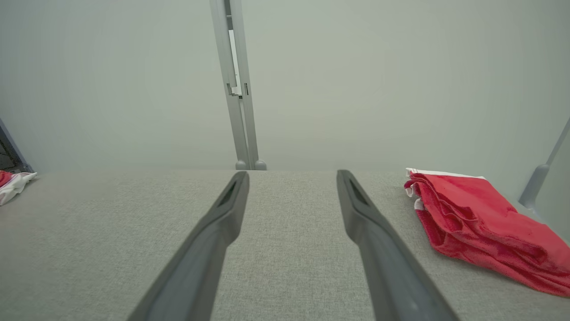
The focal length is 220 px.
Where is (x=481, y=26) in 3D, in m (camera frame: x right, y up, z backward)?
(0.492, 0.331, -0.525)

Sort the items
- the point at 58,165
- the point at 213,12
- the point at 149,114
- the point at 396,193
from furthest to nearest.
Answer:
1. the point at 58,165
2. the point at 149,114
3. the point at 213,12
4. the point at 396,193

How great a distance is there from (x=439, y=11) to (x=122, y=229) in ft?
2.61

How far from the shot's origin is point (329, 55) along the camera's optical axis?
1.952ft

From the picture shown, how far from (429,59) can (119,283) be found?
0.77 m

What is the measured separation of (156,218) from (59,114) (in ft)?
2.69

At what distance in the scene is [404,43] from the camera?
0.56 m

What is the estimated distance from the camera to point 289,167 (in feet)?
2.52

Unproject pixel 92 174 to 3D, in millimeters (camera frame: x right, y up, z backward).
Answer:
(-427, -34, -476)

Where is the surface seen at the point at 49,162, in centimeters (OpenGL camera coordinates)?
(-98.5, -1.4, -87.8)

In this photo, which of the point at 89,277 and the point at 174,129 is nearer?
the point at 89,277

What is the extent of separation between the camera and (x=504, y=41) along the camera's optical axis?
1.748 feet

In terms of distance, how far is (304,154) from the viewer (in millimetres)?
739

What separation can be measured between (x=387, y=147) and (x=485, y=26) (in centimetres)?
38.6

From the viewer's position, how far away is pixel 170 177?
1.459ft

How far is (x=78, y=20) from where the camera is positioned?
62.0 cm

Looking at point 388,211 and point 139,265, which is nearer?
point 139,265

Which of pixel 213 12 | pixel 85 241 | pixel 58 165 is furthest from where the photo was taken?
pixel 58 165

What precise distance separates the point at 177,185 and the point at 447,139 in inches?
29.51

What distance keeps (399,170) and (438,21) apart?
424mm

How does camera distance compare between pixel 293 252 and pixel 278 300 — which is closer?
pixel 278 300

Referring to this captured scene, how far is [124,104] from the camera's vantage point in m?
0.73

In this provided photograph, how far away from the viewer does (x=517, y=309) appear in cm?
19.6
